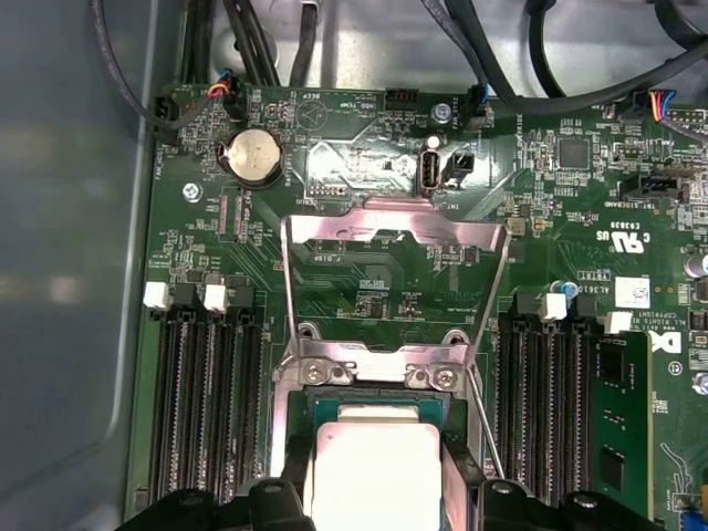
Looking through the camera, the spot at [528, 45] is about 0.19 m away.
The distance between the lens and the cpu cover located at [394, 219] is 0.16 m.
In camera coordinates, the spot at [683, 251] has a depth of 0.17 m.
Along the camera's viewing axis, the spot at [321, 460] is 0.15 m out.
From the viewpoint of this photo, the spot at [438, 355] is 0.16 m away.
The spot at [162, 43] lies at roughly 0.17 m from the camera.
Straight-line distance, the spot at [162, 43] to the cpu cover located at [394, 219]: 0.12 m.
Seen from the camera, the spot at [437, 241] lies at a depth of 0.17 m.
